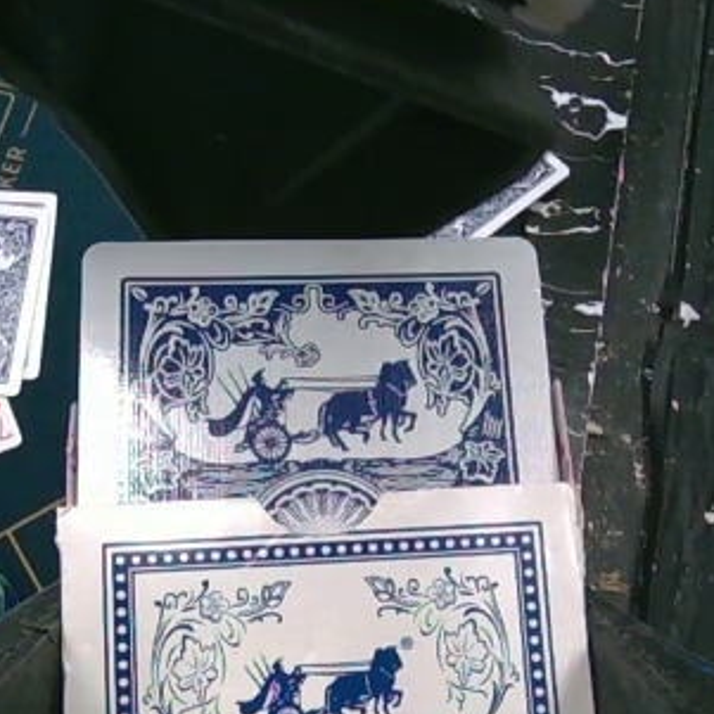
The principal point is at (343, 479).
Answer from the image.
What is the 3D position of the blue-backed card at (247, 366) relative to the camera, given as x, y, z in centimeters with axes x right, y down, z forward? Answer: [-1.3, -1.5, 12.2]
